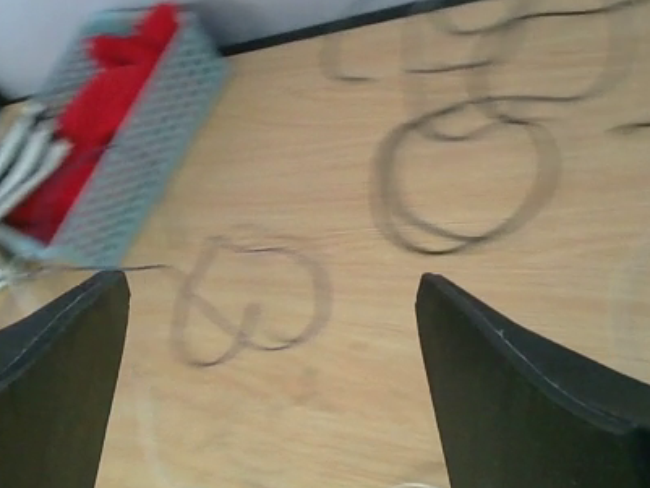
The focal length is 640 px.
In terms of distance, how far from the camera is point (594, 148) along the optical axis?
45.4 cm

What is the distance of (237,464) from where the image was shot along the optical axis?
1.588 feet

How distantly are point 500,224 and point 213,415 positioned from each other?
0.271m

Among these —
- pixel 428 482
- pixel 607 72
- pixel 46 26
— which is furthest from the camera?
pixel 46 26

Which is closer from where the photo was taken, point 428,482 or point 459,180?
point 428,482

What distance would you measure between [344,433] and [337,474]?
2.7 centimetres

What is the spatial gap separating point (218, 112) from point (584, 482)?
65.3 centimetres

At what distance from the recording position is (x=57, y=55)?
0.855 meters

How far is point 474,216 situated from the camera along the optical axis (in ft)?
1.569

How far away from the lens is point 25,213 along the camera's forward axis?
2.230 feet

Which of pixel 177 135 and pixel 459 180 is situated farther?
pixel 177 135

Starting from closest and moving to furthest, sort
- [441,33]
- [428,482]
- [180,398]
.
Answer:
[428,482]
[180,398]
[441,33]

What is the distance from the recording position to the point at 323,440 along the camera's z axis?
0.460m

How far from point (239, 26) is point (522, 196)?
16.55 inches

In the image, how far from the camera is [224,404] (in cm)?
51.3

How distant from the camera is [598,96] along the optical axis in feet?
1.540

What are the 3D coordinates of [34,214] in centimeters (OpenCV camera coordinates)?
(-32.8, -3.3, 68.2)

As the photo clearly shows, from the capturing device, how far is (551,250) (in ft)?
1.435

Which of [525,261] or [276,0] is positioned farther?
[276,0]

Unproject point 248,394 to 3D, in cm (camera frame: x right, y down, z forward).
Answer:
(-6.4, 11.9, 50.6)

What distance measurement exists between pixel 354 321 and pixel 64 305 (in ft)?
1.266

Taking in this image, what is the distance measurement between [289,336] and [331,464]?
4.24 inches

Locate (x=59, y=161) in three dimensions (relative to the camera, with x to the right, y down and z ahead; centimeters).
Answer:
(-29.9, -9.2, 67.6)
